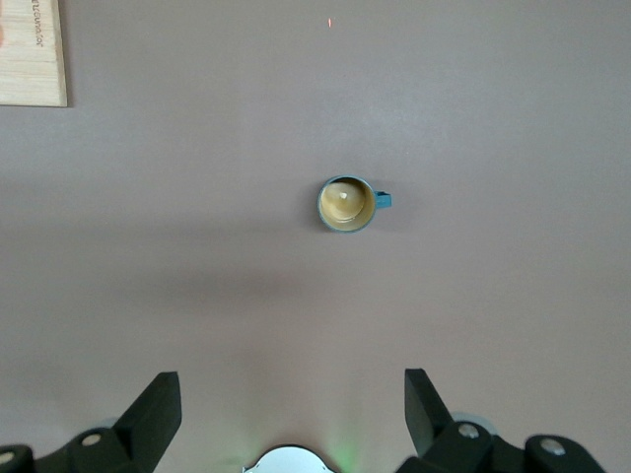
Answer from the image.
What width must the gripper clear to close on the cup at column 349, row 202, in mm? Format: JSON
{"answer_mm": 95}

please estimate depth for the cup at column 349, row 202
Report lengths in mm. Format: JSON
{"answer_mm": 618}

